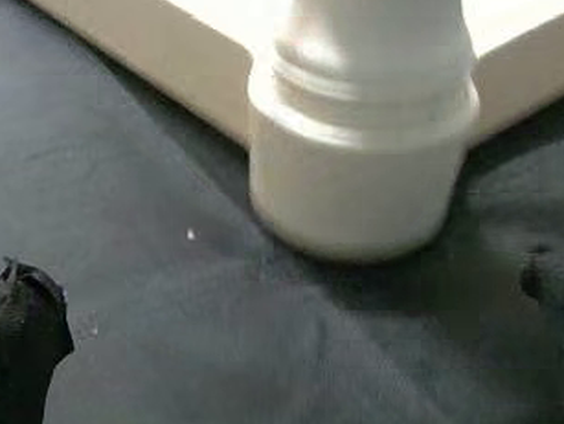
Now find how far pixel (138, 391) is from pixel (109, 323). In m, please. Roughly is fine. Digits only.
0.02

is the socket located at (366, 147) further away than 0.077 m from cam
yep

Could you work out the distance between the socket located at (366, 147) and pixel (214, 246) (m)? Roughly is fine. Digits only.
0.04

What's the z-distance of pixel (324, 76) from the camera (m)? Roughly is fine. Digits only.
0.14

